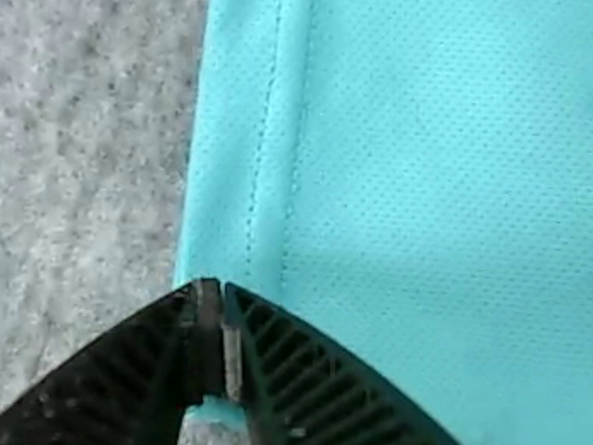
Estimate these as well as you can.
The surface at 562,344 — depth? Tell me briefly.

Around 14.0 centimeters.

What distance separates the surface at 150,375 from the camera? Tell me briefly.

Somewhere near 10.6 centimeters.

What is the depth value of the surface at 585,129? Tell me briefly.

Its depth is about 14.4 centimeters.

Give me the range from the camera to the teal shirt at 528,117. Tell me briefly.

14.4 centimeters from the camera.

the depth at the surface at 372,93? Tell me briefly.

Roughly 14.1 centimeters.

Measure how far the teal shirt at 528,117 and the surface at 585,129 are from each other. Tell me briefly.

My estimate is 1.0 centimeters.

